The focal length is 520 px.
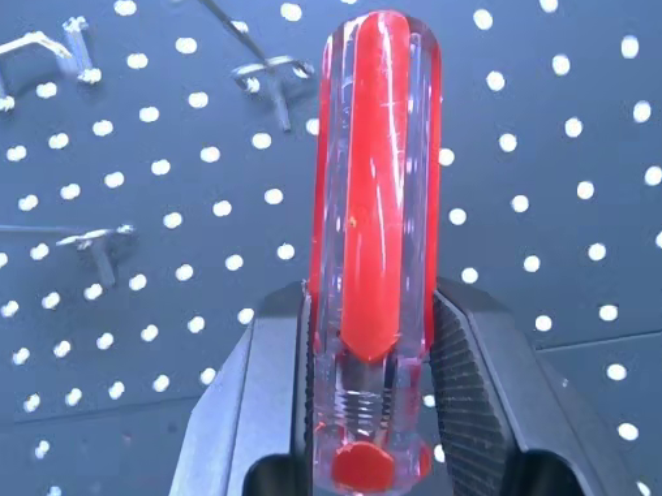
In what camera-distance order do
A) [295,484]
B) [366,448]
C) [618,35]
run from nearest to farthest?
[295,484], [366,448], [618,35]

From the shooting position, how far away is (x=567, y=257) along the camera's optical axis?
0.582 ft

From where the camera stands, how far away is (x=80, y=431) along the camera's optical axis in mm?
198

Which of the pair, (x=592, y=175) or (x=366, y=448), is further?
(x=592, y=175)

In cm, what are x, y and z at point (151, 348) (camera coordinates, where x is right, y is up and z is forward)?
(-6.8, -3.8, 19.4)

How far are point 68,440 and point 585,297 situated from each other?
0.201 meters

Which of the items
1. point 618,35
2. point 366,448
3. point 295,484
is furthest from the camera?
point 618,35

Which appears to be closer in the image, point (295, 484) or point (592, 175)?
point (295, 484)

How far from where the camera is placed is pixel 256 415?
6.5 cm

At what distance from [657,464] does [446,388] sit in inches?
5.55

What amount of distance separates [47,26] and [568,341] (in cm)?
22.5

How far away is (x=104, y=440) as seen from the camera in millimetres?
196

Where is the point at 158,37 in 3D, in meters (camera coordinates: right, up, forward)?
(-0.064, 0.079, 0.190)

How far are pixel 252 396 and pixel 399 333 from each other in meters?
0.030

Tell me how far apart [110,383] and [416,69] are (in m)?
0.167

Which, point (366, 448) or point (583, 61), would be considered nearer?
point (366, 448)

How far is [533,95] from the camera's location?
17.6 cm

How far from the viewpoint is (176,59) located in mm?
190

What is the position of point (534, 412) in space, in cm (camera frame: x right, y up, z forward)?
(2.5, -2.1, 6.4)

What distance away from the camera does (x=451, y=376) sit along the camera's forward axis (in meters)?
0.081

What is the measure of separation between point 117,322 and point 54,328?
0.088 ft

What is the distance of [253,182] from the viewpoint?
0.189 m

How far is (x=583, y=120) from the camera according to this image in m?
0.175
